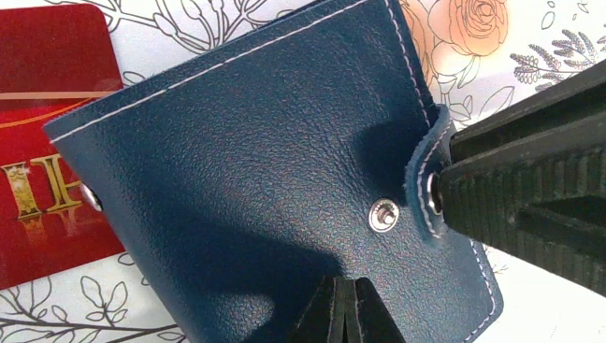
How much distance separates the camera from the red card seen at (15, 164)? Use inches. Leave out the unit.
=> 3.4
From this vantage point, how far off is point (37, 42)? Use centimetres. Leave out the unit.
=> 8.5
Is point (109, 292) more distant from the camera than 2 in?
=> yes
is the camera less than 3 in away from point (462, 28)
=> no
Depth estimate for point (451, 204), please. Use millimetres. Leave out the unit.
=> 87
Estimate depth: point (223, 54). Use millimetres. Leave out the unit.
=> 81
